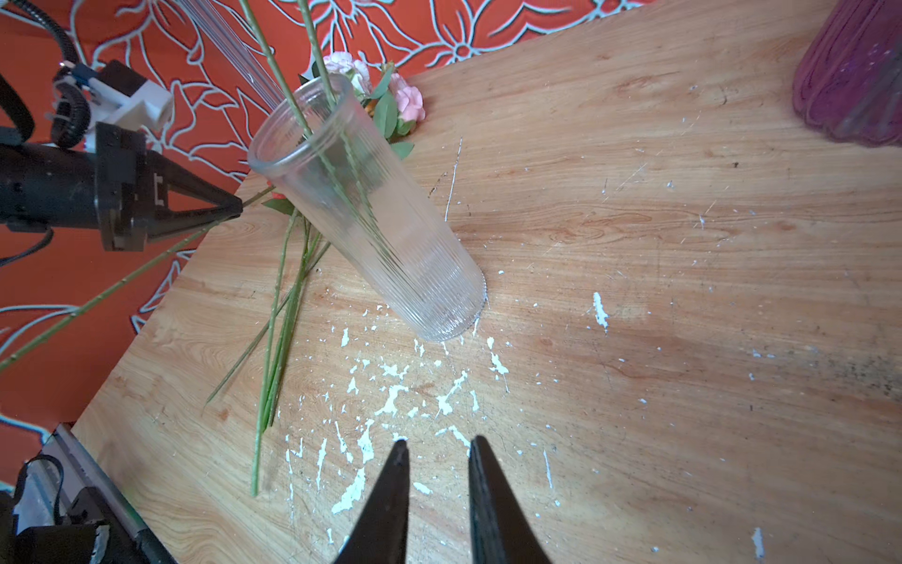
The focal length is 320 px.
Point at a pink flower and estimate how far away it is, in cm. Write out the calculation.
Location: (408, 97)
Opposite edges: (406, 86), (413, 120)
Apparent size = sqrt((413 - 406)^2 + (120 - 86)^2) = 35 px
True size: about 5.2 cm
Depth = focal length * true size / apparent size = 320 * 5.2 / 35 = 47.5 cm
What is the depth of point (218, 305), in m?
0.494
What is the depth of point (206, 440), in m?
0.362
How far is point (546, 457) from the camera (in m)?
0.217
